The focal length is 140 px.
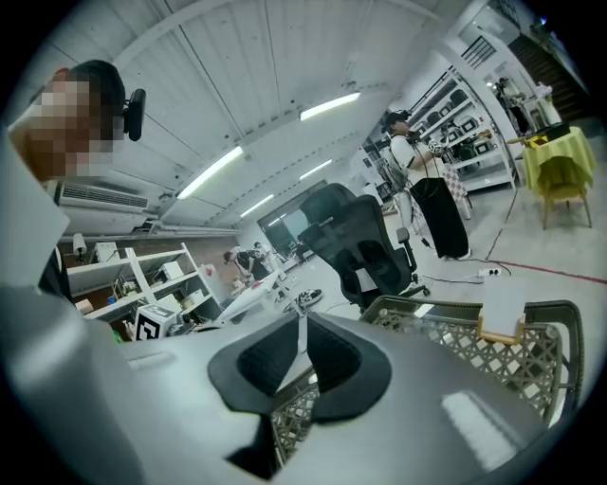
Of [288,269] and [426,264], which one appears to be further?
[288,269]

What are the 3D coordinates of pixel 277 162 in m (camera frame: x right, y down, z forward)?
(-0.637, -2.003, 3.301)

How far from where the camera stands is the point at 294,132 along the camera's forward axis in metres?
2.52

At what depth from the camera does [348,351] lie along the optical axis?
0.06m

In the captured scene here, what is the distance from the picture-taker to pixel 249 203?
4.27 m

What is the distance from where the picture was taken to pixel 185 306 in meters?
1.53

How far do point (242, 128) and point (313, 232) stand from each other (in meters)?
2.15

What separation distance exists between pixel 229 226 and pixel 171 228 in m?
2.40

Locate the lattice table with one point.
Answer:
(454, 340)

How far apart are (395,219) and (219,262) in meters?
5.07

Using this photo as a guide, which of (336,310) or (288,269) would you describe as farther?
(288,269)

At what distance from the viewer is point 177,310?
1.34m

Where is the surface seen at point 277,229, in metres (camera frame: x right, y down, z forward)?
(-0.865, -0.414, 4.820)

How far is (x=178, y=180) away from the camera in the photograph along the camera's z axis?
1.80 metres

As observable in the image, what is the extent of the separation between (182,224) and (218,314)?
2476 mm

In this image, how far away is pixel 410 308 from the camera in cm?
37.5

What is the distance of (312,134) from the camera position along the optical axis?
2.89 metres
